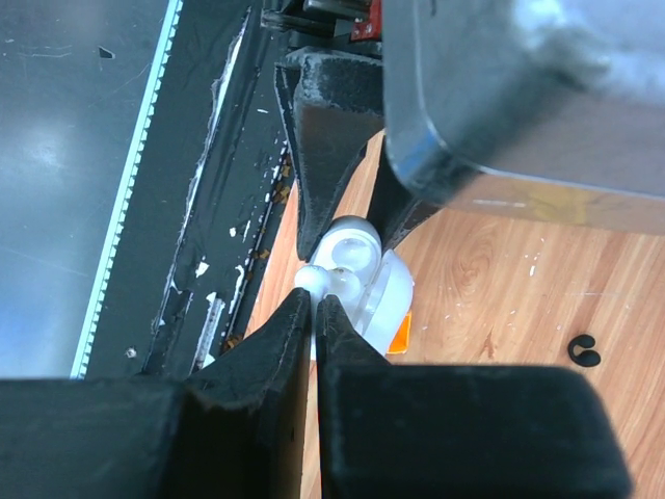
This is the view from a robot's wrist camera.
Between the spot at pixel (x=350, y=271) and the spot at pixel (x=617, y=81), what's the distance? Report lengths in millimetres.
135 millimeters.
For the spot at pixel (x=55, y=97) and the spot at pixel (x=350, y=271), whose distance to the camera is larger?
The spot at pixel (x=55, y=97).
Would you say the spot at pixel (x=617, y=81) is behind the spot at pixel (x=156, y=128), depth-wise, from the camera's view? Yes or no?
No.
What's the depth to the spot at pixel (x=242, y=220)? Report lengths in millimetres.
384 millimeters.
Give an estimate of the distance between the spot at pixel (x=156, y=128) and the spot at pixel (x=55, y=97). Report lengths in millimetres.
94 millimeters.
